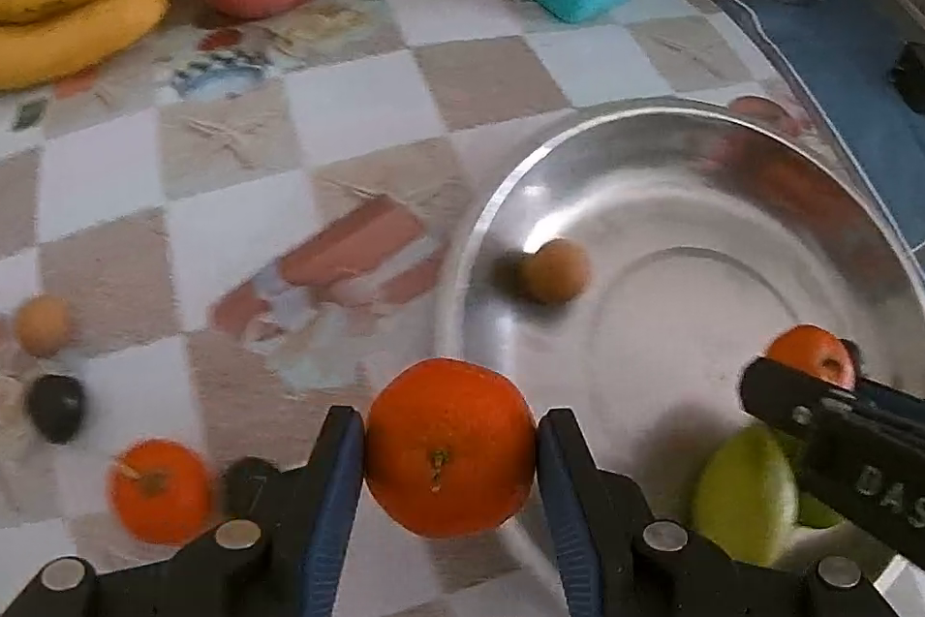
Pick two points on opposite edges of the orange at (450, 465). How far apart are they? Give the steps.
Physical size ≈ 3.9 cm
Edge pixels: (450, 359), (450, 536)
Apparent size = 536 - 359 = 177 px
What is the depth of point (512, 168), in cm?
23.0
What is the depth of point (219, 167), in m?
0.258
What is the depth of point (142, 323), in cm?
22.2
